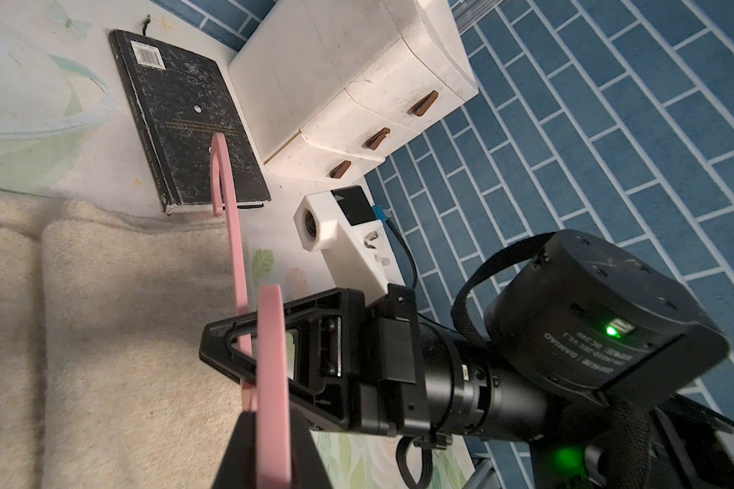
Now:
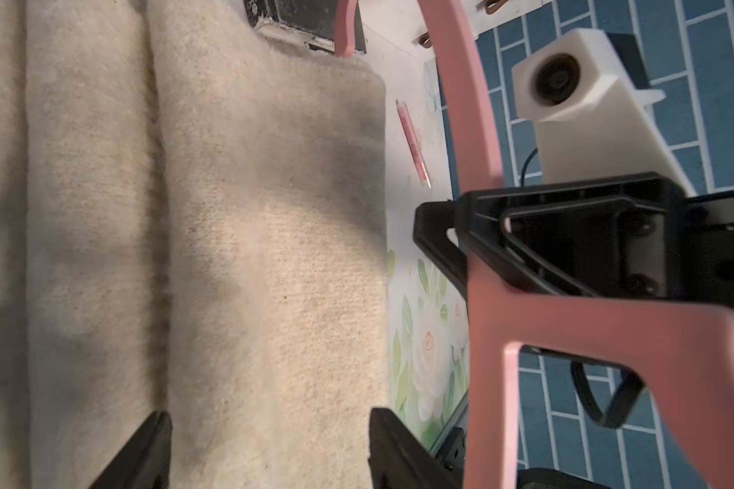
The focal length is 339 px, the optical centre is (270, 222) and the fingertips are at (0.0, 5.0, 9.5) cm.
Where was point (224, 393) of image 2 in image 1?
out of view
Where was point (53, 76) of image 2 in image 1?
out of view
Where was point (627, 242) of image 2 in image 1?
[329, 337]
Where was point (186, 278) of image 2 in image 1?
[50, 413]
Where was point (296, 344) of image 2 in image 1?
[166, 450]
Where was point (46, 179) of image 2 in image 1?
out of view
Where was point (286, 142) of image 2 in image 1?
[150, 295]
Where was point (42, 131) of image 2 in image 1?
out of view
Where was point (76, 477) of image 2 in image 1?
out of view
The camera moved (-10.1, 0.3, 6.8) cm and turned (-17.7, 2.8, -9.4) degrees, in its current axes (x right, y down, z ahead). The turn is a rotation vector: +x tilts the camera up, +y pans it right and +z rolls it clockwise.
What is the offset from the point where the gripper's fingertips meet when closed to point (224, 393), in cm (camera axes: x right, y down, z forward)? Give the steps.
In image 1: out of view, so can't triangulate
Depth by eye ≈ 12.1 cm
Right of the camera ≈ -1.6 cm
Down from the camera ≈ 5.7 cm
Offset = (right, down, depth) - fingertips = (-1.6, 5.7, 12.1) - (0.0, 5.0, 9.5) = (-1.6, 0.7, 2.6) cm
Between the fingers? no
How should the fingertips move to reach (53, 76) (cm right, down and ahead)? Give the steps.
In image 1: out of view, so can't triangulate
Depth by eye ≈ 11.2 cm
Right of the camera ≈ -7.2 cm
Down from the camera ≈ -4.6 cm
Offset = (right, down, depth) - fingertips = (-7.2, -4.6, 11.2) - (0.0, 5.0, 9.5) = (-7.2, -9.6, 1.7) cm
Between the fingers? no
